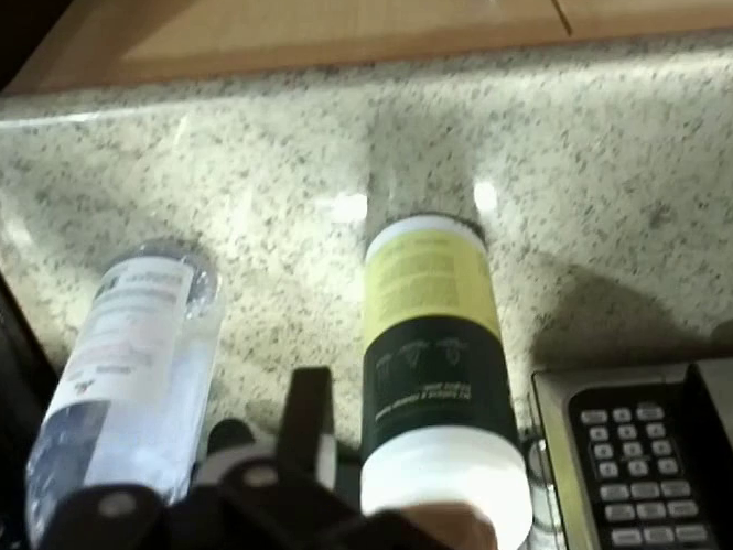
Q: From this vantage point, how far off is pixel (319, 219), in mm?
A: Its depth is about 529mm.
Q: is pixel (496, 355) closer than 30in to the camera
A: yes
